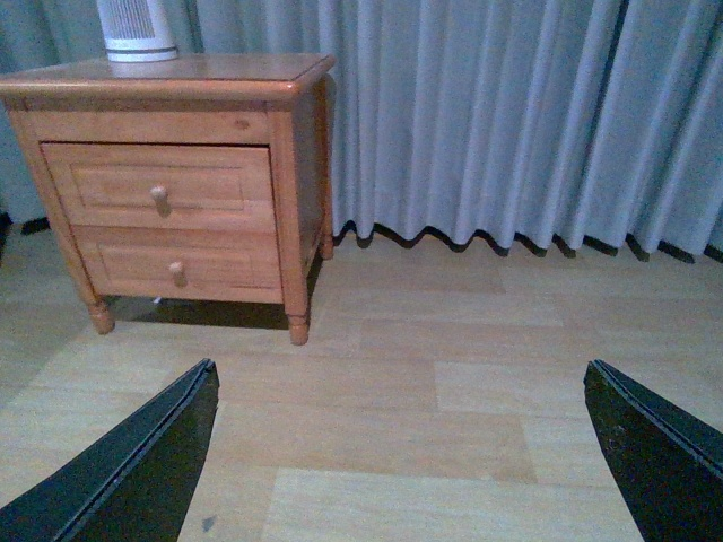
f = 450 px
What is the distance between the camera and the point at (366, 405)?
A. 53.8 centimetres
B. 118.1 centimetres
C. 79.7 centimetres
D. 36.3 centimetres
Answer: C
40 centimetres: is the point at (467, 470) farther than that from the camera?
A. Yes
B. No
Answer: A
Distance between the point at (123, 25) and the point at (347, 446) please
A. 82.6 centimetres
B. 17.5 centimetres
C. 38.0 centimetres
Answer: A
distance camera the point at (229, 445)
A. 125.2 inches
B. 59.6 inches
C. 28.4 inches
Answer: C
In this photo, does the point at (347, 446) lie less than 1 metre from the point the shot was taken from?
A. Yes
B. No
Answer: A
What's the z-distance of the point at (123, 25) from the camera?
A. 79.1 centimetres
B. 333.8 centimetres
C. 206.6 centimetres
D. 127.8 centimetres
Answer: A
